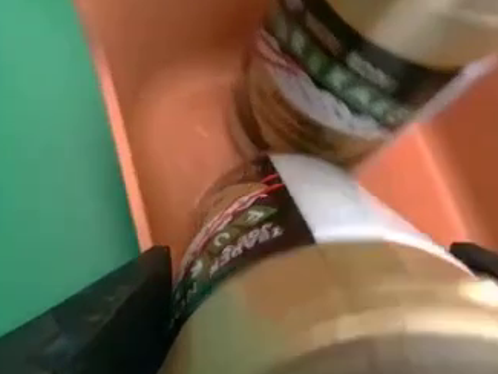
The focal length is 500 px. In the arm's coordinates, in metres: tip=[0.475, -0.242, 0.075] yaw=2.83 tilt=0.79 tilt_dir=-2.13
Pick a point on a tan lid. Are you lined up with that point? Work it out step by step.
Tan lid: at (383, 359)
Spot straight below the gripper: (307, 275)
Gap right in the image: about -0.008 m, ignoring height (the point only appears right of the landing spot because of the viewpoint)
Gap up in the image: about -0.021 m
Image right, in the arm's axes = (cos(yaw), sin(yaw)) = (cos(2.83), sin(2.83)) = (-0.952, 0.307)
Image up, in the arm's axes = (-sin(yaw), cos(yaw)) = (-0.307, -0.952)
Move = gap right * image right + gap up * image up = -0.008 * (-0.952, 0.307) + (-0.021) * (-0.307, -0.952) = (0.014, 0.018) m
New position = tip + move = (0.475, -0.242) + (0.014, 0.018) = (0.489, -0.224) m
Distance to move = sqrt(0.014^2 + 0.018^2) = 0.023 m
Lined up (within 0.02 m)? 0.023 >= 0.02, so no
